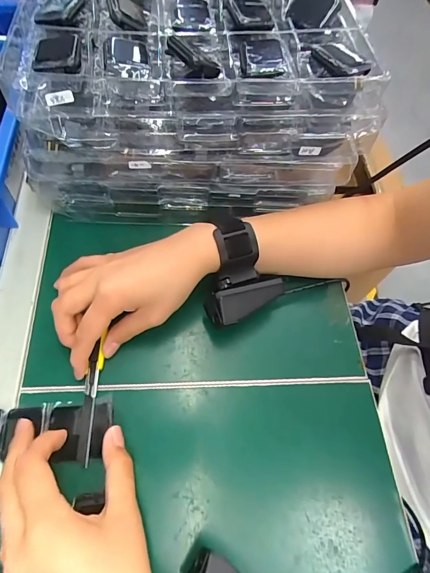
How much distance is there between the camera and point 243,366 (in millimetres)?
333

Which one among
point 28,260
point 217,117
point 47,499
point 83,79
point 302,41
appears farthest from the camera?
point 28,260

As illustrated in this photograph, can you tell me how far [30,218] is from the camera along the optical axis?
0.376m

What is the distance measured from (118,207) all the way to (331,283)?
0.226 metres

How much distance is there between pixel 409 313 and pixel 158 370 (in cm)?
35.2

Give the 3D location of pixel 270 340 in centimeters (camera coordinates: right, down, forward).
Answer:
(5.0, 5.0, 34.5)

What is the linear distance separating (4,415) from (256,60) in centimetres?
34.6

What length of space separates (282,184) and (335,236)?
71mm

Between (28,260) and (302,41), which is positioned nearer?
(302,41)

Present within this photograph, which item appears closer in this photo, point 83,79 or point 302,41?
point 83,79

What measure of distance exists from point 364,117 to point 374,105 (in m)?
0.011

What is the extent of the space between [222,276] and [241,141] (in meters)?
0.118

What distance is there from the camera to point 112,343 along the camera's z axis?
0.310 metres

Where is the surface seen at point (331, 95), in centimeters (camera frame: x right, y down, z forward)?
(9.4, -15.7, 29.5)

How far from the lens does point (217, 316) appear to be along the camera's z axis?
12.23 inches

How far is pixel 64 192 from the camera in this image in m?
0.347

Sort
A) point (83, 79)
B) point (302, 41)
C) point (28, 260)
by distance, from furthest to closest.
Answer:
1. point (28, 260)
2. point (302, 41)
3. point (83, 79)

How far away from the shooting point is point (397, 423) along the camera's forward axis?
402mm

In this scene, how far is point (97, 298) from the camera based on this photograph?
0.893 ft

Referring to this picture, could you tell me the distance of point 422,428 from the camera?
38.7 cm

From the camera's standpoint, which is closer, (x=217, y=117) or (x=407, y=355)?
(x=217, y=117)

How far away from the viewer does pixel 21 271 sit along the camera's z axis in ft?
1.144

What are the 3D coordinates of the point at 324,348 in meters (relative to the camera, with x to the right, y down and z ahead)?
(0.100, 0.056, 0.345)
